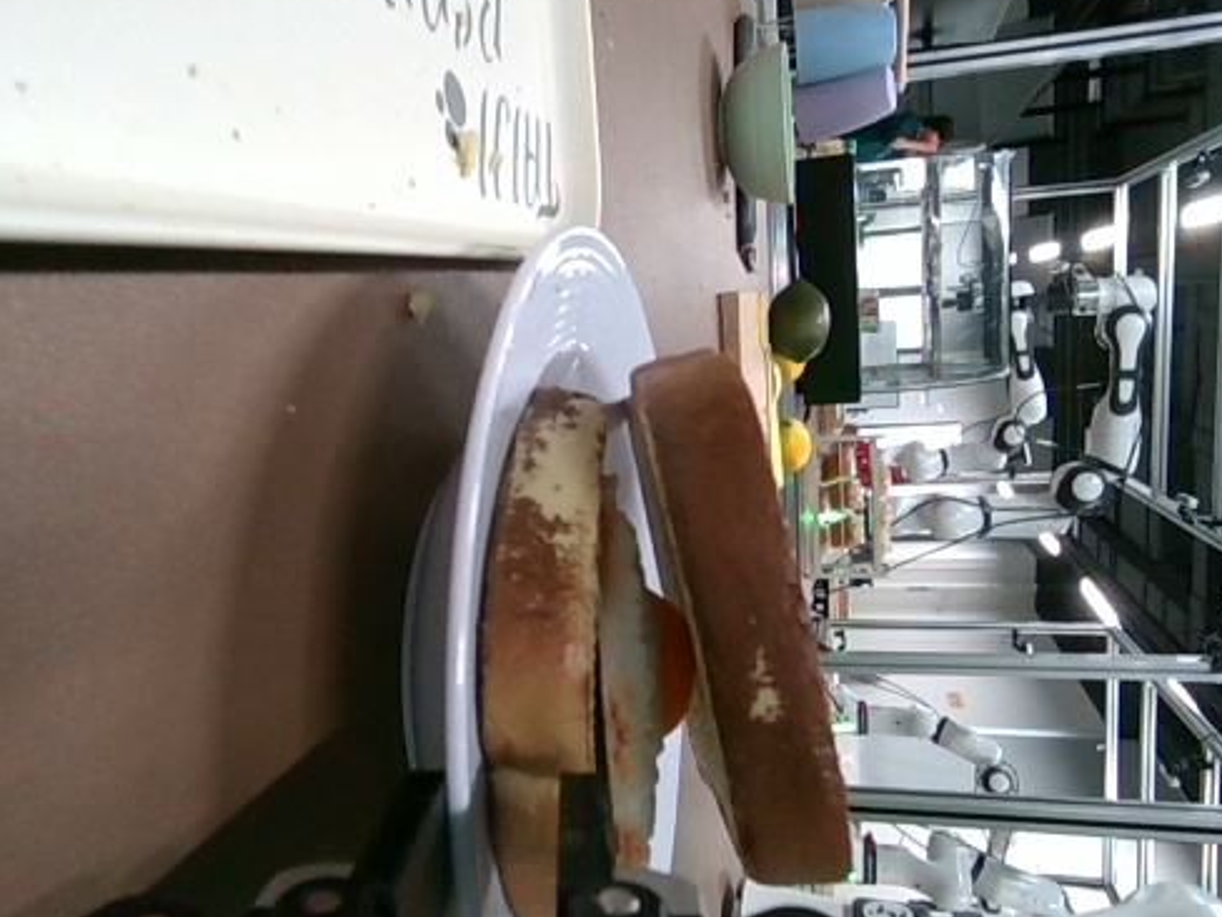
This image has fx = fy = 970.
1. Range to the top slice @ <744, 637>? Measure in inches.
6.5 in
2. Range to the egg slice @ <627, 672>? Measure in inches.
7.3 in
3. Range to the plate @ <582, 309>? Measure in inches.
9.8 in
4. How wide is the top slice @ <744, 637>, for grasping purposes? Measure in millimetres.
20 mm
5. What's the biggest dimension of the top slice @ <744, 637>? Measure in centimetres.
10.0 cm
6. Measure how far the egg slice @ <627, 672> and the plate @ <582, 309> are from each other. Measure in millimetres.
103 mm
